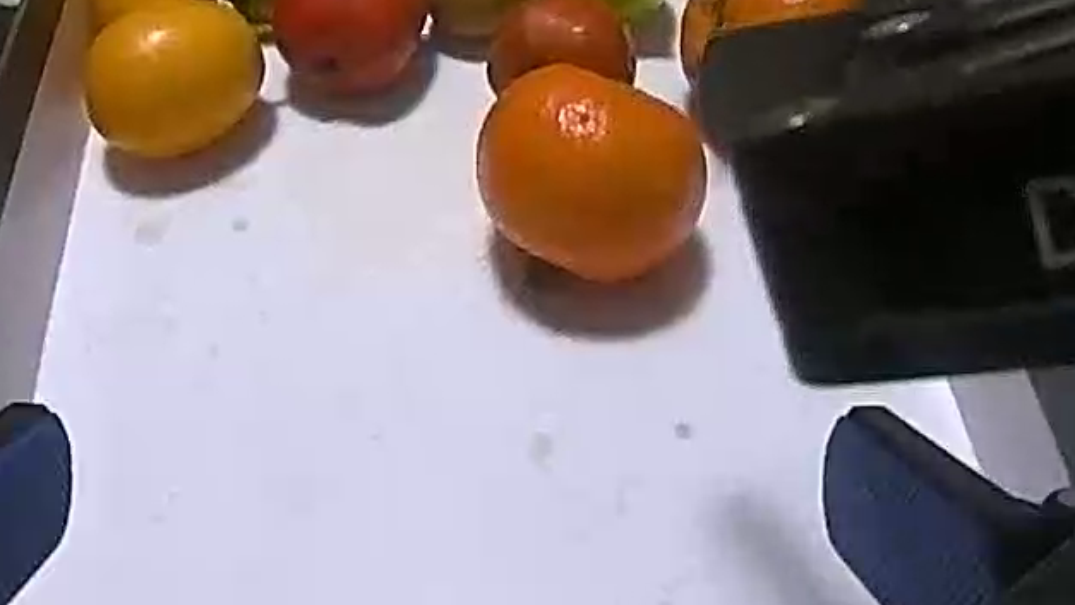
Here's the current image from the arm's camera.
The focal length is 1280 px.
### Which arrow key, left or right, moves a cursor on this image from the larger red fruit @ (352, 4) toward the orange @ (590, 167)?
right

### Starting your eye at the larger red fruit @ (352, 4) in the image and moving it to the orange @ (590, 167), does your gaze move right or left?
right

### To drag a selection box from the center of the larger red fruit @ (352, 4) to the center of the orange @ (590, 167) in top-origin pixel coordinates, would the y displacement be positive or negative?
positive

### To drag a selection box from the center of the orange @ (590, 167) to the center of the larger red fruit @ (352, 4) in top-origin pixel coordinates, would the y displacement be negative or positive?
negative

